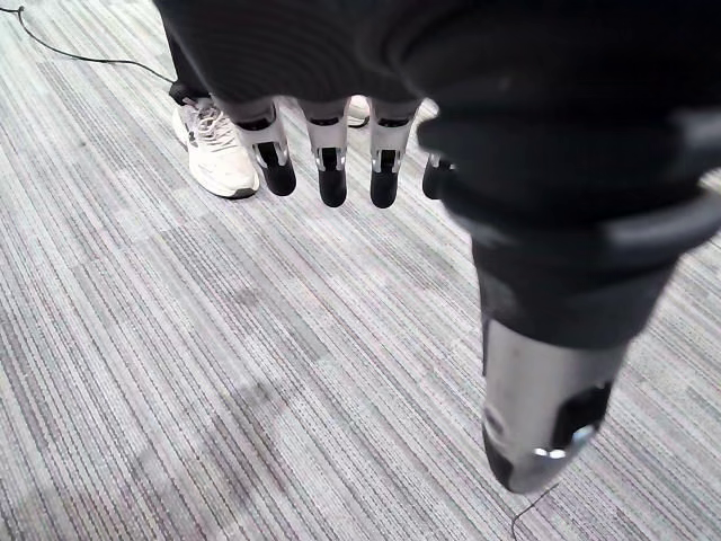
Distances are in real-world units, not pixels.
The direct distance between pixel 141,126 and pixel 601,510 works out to 42.7 inches.
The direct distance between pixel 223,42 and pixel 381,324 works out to 20.7 inches.
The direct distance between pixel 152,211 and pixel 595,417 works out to 28.1 inches.
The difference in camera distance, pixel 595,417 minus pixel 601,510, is -15.5 inches.
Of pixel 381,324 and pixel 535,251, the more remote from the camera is pixel 381,324.
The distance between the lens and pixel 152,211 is 24.3 inches.
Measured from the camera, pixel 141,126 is 29.2 inches away.
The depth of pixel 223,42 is 2.9 inches.
